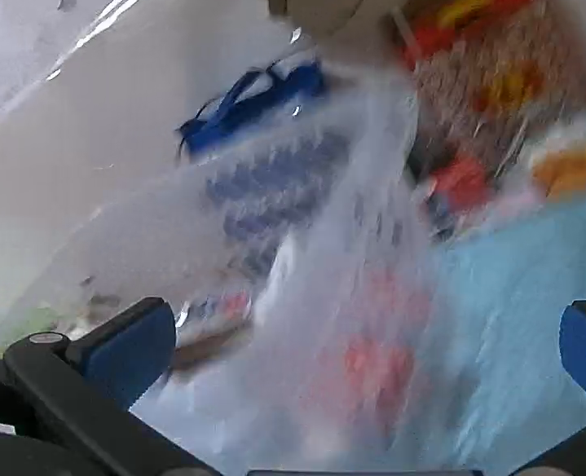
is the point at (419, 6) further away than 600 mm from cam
yes
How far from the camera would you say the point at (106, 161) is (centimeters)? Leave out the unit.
103.9
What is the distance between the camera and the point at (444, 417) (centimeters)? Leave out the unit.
26.4
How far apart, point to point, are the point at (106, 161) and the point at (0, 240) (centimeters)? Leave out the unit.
30.6
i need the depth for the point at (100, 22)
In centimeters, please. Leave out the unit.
91.5
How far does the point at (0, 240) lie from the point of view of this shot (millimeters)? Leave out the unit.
1122
